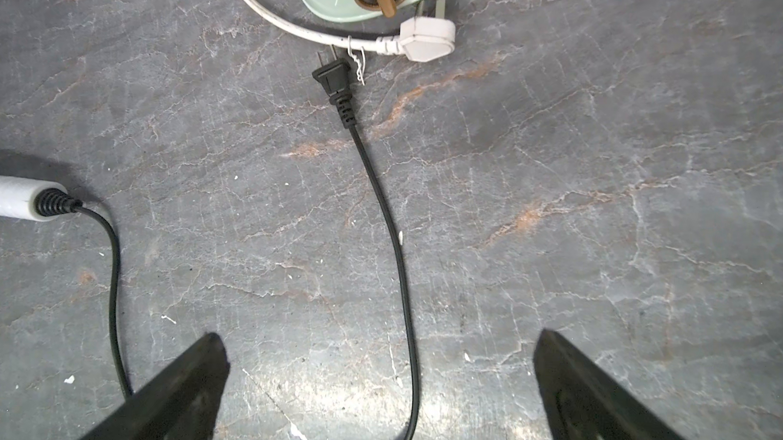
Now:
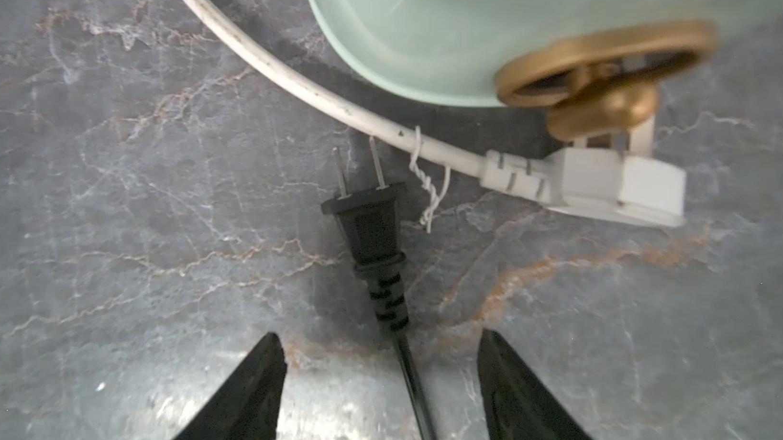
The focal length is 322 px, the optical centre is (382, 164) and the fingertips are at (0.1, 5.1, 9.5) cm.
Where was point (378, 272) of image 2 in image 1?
[337, 98]
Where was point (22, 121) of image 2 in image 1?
[197, 76]
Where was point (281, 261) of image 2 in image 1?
[303, 111]
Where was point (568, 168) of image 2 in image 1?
[401, 32]
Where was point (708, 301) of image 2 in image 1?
[501, 89]
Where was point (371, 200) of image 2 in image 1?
[328, 67]
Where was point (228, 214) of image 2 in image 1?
[279, 96]
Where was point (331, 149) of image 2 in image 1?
[318, 58]
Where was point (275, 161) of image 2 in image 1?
[296, 69]
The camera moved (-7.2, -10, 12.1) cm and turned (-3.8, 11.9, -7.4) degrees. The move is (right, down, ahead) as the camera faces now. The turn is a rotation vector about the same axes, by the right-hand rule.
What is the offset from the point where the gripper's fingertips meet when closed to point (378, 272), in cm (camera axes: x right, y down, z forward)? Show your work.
Match in image 1: (337, 98)
Lens distortion: small, but non-square pixels can throw off triangulation
Estimated depth: about 10.2 cm
Right of the camera: about -0.1 cm
Down from the camera: about 3.2 cm
Offset = (right, down, depth) - fingertips = (-0.1, 3.2, 10.2) - (0.1, 5.1, 9.5) = (-0.2, -1.9, 0.7) cm
Between the fingers? maybe
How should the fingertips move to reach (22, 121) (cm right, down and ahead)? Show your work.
Match in image 1: (197, 76)
Lens distortion: small, but non-square pixels can throw off triangulation
Estimated depth: about 12.1 cm
Right of the camera = (x - centre x) * depth / focal length = (22 - 382) * 12.1 / 322 = -13.5 cm
Down from the camera = (y - centre y) * depth / focal length = (121 - 164) * 12.1 / 322 = -1.6 cm
Offset = (right, down, depth) - fingertips = (-13.5, -1.6, 12.1) - (0.1, 5.1, 9.5) = (-13.6, -6.7, 2.6) cm
Between the fingers? no
